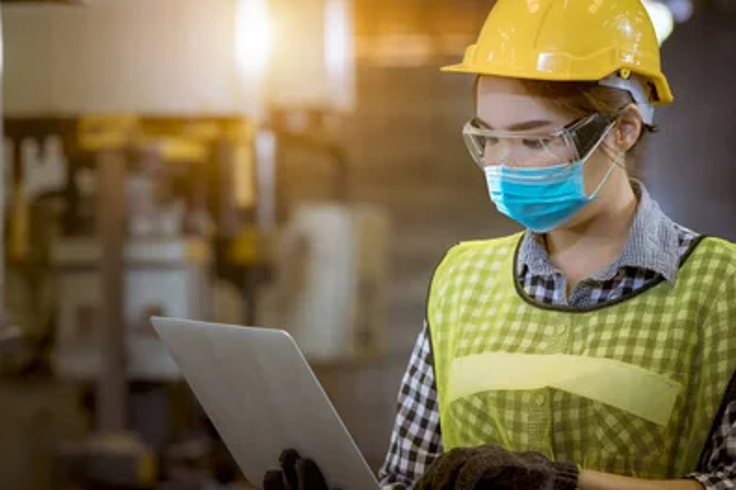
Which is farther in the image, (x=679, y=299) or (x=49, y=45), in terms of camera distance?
(x=49, y=45)

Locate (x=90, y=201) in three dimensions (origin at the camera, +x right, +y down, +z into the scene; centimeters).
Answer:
(-159, -25, 742)

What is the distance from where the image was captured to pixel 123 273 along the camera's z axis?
632 centimetres

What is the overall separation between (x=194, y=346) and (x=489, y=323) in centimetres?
56

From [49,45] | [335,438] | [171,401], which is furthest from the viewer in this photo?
[171,401]

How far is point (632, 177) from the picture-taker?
2550 millimetres

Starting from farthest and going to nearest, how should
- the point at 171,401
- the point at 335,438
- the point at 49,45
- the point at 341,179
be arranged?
the point at 341,179 > the point at 171,401 > the point at 49,45 > the point at 335,438

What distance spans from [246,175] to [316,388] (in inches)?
186

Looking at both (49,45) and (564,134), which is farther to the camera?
(49,45)

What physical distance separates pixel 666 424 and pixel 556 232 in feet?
1.42

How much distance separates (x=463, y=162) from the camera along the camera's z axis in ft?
38.0

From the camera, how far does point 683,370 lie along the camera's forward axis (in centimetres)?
227

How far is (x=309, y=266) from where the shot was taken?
8.26 m

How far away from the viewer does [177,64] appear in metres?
6.01

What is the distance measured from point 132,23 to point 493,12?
3.92 metres

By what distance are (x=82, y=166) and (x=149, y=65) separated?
55.2 inches

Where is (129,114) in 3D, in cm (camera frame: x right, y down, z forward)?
(-111, -61, 604)

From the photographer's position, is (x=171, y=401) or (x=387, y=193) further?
(x=387, y=193)

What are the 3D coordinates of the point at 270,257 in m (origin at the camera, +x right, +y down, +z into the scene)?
(-0.56, 0.07, 7.42)

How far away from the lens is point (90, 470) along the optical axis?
5776 mm

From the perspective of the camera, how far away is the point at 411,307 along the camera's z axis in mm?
10782

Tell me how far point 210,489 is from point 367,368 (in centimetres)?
422

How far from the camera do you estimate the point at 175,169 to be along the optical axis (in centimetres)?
755
